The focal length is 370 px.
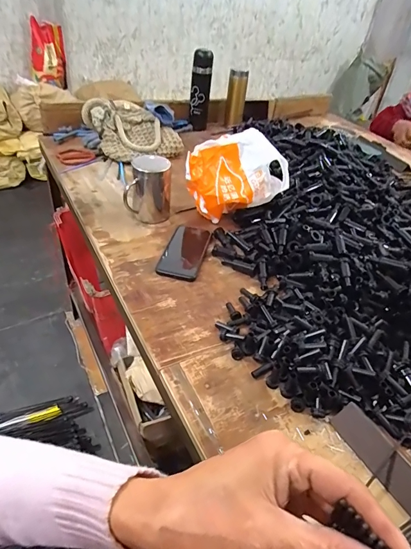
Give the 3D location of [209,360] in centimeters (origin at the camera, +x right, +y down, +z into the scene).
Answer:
(0.5, 12.2, 52.2)

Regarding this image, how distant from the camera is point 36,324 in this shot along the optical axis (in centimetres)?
143.0

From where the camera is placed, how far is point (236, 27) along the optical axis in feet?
7.985

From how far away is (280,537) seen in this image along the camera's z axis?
18.1cm

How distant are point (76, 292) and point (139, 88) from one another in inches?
71.94

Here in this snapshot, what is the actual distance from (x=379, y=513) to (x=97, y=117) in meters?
1.008

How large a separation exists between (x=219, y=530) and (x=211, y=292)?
0.456 m

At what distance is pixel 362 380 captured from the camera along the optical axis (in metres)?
0.495

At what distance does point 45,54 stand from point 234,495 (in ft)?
8.544

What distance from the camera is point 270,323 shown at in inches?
22.14

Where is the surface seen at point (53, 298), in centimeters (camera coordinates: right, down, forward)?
(-63.3, 10.0, 152.7)

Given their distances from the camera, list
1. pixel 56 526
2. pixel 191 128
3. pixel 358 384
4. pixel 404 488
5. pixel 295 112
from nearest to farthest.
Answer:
pixel 56 526 < pixel 404 488 < pixel 358 384 < pixel 191 128 < pixel 295 112

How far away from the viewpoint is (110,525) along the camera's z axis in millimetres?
206

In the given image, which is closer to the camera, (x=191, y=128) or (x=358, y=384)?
(x=358, y=384)

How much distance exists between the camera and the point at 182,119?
1177mm

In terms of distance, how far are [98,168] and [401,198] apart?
0.746 meters

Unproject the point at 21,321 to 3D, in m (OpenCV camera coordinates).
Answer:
(-0.720, 0.182, 1.435)

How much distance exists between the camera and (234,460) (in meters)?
0.209

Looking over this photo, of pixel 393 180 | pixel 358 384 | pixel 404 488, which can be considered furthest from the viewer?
pixel 393 180

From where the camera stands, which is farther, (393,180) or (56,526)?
(393,180)

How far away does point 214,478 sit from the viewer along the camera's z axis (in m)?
0.204

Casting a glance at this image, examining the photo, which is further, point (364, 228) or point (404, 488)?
point (364, 228)

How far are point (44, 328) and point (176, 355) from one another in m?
1.066
